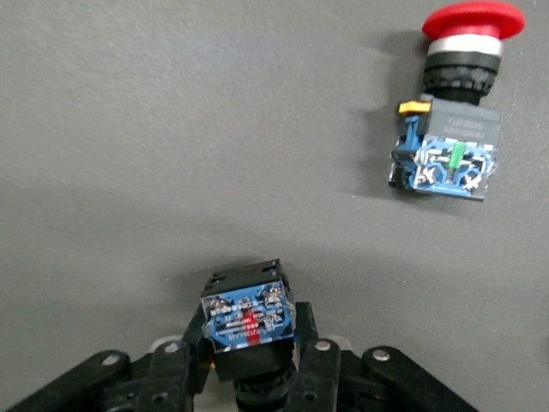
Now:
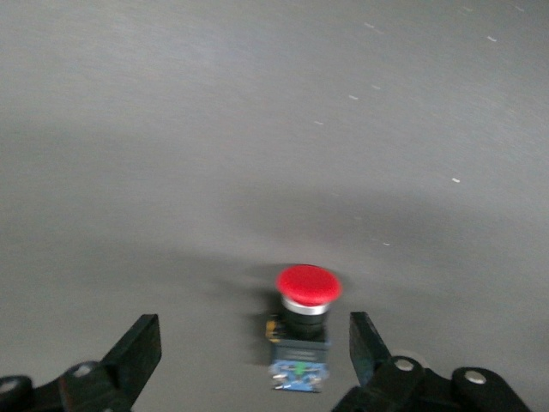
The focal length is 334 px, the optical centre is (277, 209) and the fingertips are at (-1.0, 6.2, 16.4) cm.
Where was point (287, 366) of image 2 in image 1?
[439, 152]
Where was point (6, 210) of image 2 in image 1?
out of view
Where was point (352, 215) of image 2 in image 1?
out of view
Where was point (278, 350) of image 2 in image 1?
[431, 118]
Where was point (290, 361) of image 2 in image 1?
[445, 140]
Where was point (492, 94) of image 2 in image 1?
out of view
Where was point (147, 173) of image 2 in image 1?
out of view
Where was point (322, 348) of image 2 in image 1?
[492, 118]
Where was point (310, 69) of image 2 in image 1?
out of view
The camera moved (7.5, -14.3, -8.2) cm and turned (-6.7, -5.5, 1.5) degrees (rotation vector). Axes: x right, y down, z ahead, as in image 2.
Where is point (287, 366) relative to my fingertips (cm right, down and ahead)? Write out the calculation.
Match in image 1: (439, 152)
Lens distortion: small
With the camera's turn undone = (439, 152) rotated by (6.7, 5.5, -1.5) degrees = (484, 101)
Disparity in y = 101 − 366 = -265 px
Pixels from centre = 101 − 209 = -108 px
Depth = (focal length × move down − pixels from centre × move ahead) ÷ disparity = (334 × (-14.3) − (-108) × (-8.2)) ÷ (-265) = (-4776.2 − 885.6) ÷ (-265) = -5661.8 ÷ (-265) = 21.4 cm
Right of the camera ≈ 0.7 cm
Down from the camera ≈ 10.2 cm
Offset = (right, down, depth) − fingertips = (0.7, 10.2, 21.4) − (-1.0, 6.2, 16.4) = (1.7, 4.0, 5.0) cm
Between the fingers? no
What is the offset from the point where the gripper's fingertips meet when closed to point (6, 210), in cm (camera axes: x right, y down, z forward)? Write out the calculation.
Match in image 1: out of view, so can't triangulate
Estimated depth ≈ 21.7 cm
Right of the camera ≈ -17.8 cm
Down from the camera ≈ 0.1 cm
Offset = (right, down, depth) − fingertips = (-17.8, 0.1, 21.7) − (-1.0, 6.2, 16.4) = (-16.8, -6.1, 5.3) cm
Between the fingers? no
